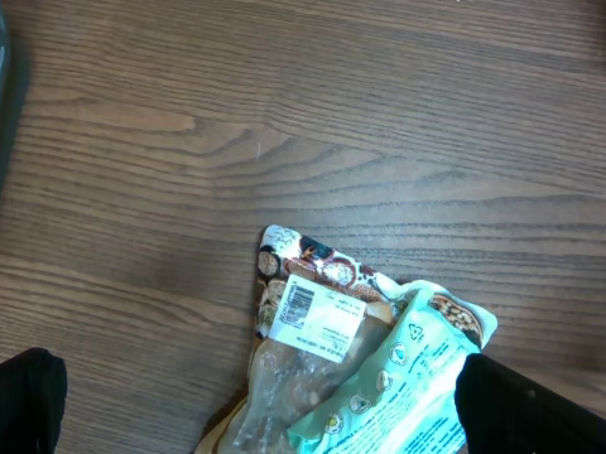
The white barcode label @ x=320, y=314 has a width of 4.8 cm.
The depth of the packet @ x=364, y=346 is 24.0 cm.
The depth of the white barcode label @ x=320, y=314 is 24.0 cm.
